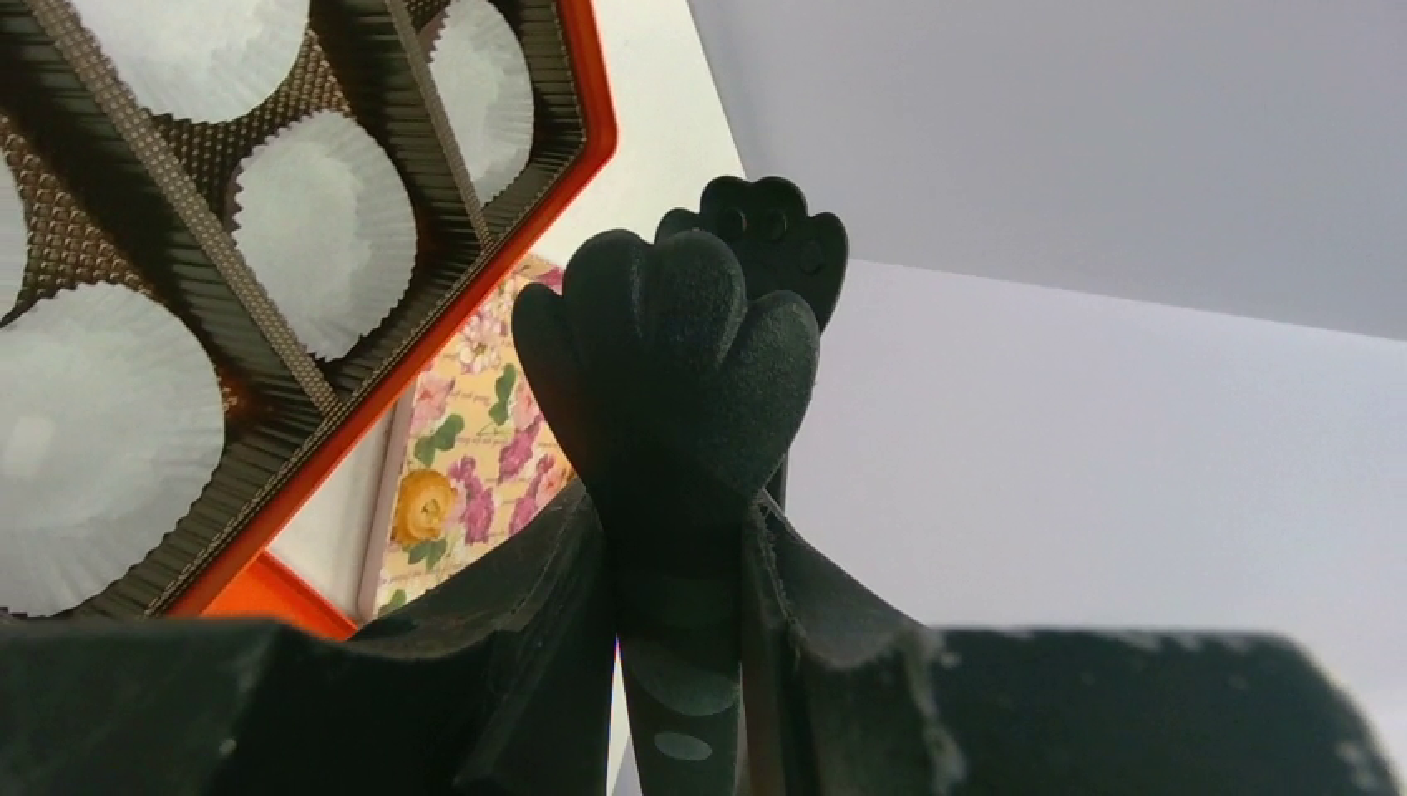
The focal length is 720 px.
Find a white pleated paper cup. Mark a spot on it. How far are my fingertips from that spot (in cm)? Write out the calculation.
Where the fingertips would meet: at (675, 488), depth ~ 14.9 cm
White pleated paper cup: at (110, 397), depth ~ 22.4 cm
Forward = object depth - fingertip depth = 22.4 - 14.9 = 7.5 cm
Right of the fingertips ~ -18.1 cm
Down from the fingertips ~ -2.0 cm
Distance = sqrt(forward**2 + right**2 + down**2) = sqrt(7.5**2 + (-18.1)**2 + (-2.0)**2) = 19.7 cm
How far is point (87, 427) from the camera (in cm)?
22.0
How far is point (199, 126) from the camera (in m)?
0.219
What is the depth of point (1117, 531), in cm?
75.1
